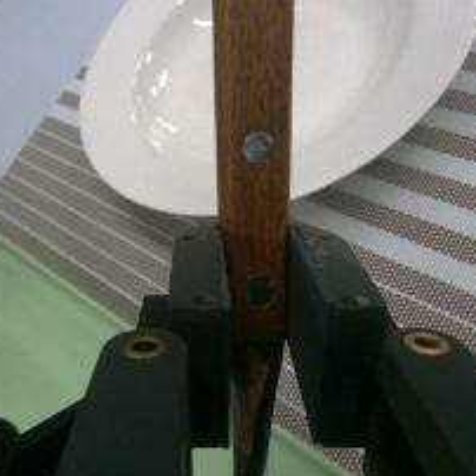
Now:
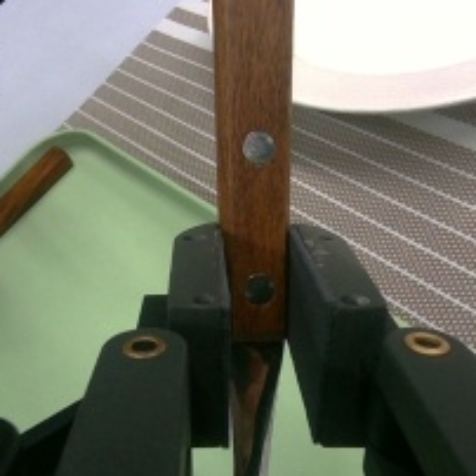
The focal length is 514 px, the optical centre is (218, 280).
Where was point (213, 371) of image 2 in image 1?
on the gripper
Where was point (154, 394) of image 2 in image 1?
on the gripper
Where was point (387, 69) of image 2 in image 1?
hidden
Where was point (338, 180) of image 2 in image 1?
hidden
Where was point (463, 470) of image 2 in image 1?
on the gripper
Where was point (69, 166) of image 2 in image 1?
out of view
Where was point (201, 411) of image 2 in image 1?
on the gripper
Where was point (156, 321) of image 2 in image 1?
on the gripper
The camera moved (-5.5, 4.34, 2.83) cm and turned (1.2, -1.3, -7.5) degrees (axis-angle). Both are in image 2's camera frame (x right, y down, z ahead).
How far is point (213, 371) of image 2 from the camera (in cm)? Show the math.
Match in image 1: it moves with the camera, so can't triangulate
Depth ≈ 7.5 cm
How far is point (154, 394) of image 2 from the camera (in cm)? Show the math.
Match in image 1: it moves with the camera, so can't triangulate
Depth ≈ 6.3 cm
